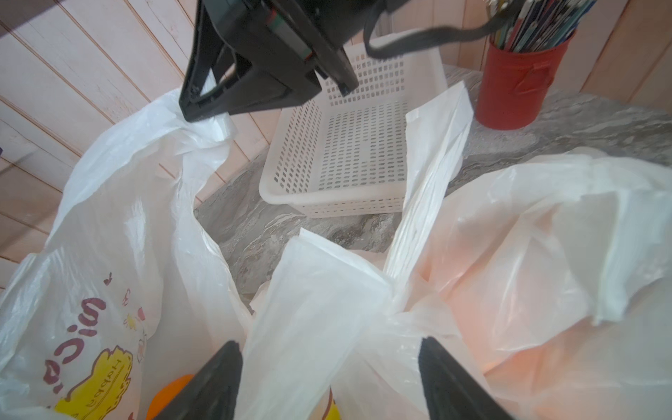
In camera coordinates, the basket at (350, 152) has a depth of 45.5 centimeters.
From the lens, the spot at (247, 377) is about 13.1 centimeters away.
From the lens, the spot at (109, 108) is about 39.4 centimeters away.
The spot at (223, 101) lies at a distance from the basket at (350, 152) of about 34.1 centimeters.
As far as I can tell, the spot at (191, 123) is 14.4 centimeters from the camera.
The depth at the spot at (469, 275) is 20.8 centimeters.
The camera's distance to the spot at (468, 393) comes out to 6.4 centimeters.
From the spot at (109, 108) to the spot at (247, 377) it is 49.0 centimeters.
